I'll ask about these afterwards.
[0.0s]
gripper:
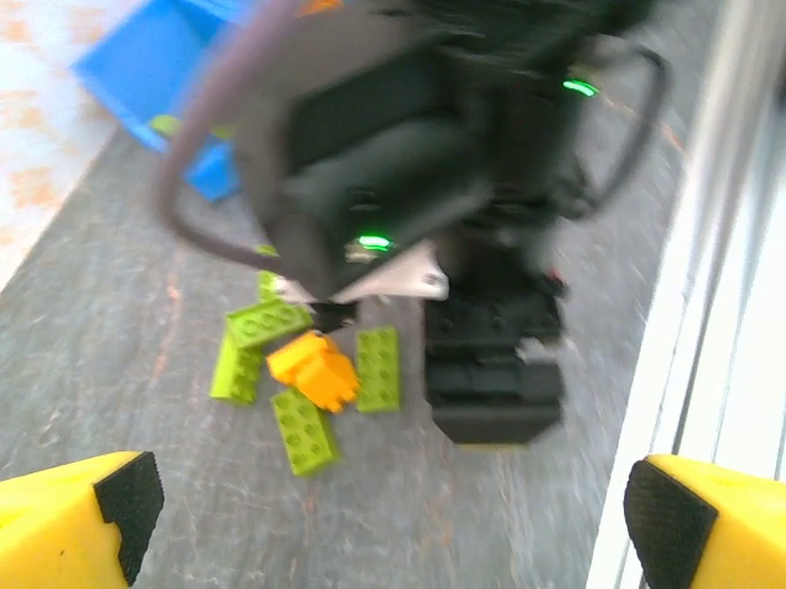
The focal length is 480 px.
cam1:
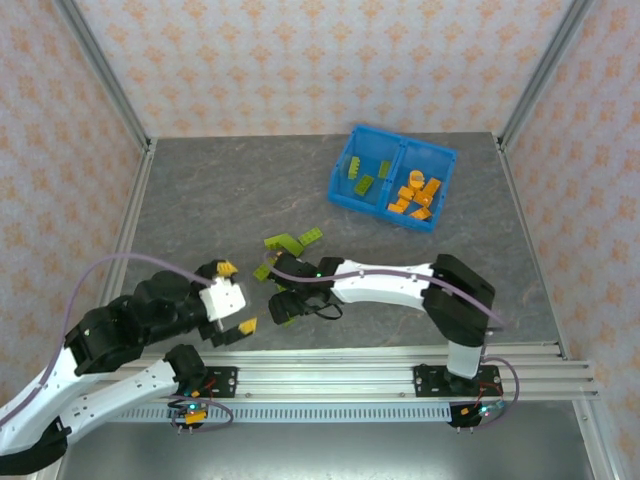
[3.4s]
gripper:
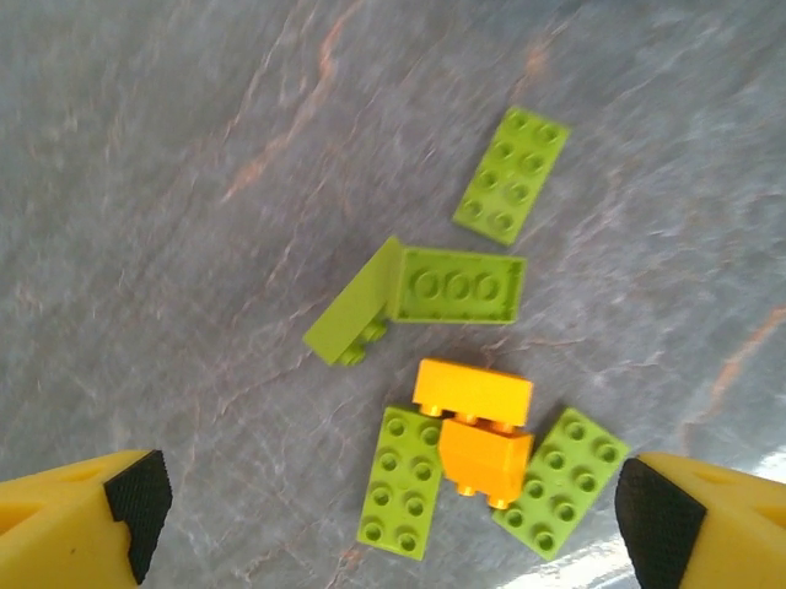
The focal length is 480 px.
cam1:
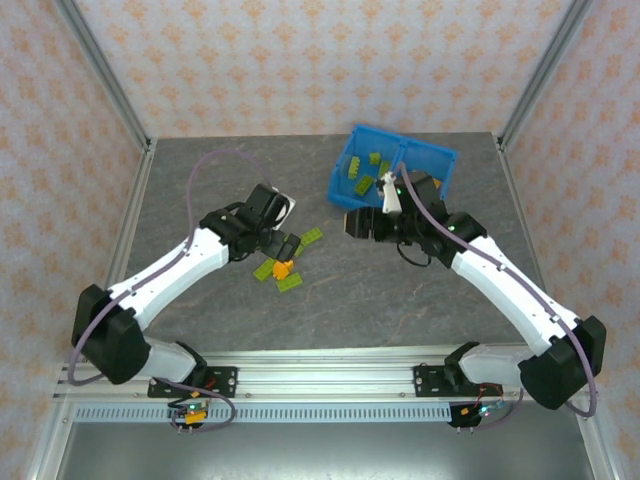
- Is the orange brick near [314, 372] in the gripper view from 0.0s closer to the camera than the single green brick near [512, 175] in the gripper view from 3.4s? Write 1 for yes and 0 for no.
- 0
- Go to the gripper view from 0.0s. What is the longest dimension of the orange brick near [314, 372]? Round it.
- 6 centimeters
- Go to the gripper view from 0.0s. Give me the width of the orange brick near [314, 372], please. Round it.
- 4 centimeters
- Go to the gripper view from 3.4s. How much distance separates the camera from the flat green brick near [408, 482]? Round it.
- 22 centimeters
